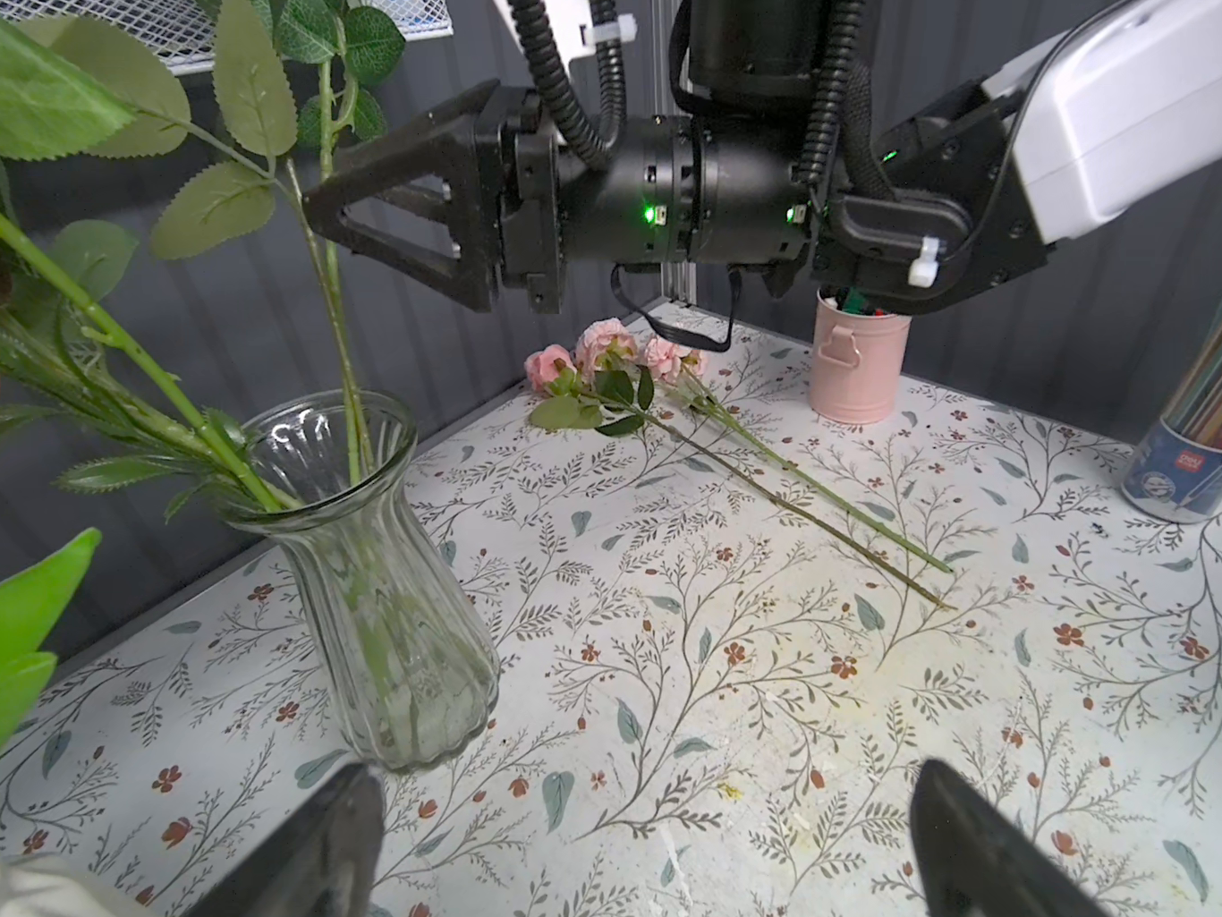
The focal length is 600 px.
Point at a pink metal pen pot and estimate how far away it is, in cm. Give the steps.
Location: (857, 343)
Edge pixels: (812, 355), (900, 371)
Size in pixels = sqrt((900 - 812)**2 + (371 - 355)**2) = 89 px
Real size ~ 8.6 cm
Depth = focal length * real size / size in pixels = 600 * 8.6 / 89 = 58.0 cm
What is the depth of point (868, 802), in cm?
35.4
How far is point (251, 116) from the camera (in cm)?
25.3
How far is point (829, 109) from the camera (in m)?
0.211
